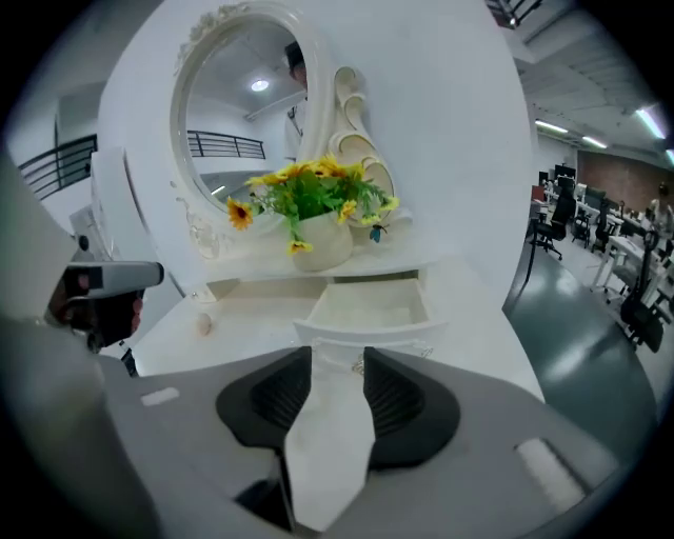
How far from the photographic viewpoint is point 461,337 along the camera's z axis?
183mm

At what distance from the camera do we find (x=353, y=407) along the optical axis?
0.149 m

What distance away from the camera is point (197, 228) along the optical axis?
0.416 meters

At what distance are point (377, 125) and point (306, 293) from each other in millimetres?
373

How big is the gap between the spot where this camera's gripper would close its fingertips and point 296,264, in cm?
16.8

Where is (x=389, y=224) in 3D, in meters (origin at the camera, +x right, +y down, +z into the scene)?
(0.103, -0.088, 0.303)

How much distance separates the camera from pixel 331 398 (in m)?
0.163

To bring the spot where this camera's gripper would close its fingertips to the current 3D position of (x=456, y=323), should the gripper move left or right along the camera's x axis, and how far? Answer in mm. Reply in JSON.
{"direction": "right", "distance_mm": 190}

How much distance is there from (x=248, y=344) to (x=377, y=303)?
0.821ft

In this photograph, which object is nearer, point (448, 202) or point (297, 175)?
point (297, 175)

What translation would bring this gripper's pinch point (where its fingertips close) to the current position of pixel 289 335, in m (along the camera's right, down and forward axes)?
(-0.079, 0.065, 0.155)

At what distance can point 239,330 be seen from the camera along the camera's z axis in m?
0.299

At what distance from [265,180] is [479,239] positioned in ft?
1.433

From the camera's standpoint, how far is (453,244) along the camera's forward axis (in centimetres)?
31.8

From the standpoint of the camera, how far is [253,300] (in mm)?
383

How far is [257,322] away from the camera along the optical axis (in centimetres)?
30.9

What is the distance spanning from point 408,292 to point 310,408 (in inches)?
8.33

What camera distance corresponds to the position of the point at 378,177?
262 mm

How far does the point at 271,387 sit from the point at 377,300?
0.217m

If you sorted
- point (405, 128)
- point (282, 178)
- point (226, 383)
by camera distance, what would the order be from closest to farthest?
1. point (226, 383)
2. point (282, 178)
3. point (405, 128)

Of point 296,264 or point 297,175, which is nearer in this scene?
point 297,175

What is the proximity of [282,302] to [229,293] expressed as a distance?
244 mm

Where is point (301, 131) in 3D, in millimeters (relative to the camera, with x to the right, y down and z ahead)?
(-73, -279, 258)

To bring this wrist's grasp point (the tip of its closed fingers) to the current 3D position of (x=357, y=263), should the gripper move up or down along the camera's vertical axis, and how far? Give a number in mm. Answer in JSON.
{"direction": "up", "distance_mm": 60}

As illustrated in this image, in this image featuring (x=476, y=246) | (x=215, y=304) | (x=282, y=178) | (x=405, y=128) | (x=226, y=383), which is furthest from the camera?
(x=215, y=304)

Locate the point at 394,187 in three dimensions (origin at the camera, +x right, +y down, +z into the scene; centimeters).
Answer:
(10.4, -14.8, 26.4)

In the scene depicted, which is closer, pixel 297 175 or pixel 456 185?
pixel 297 175
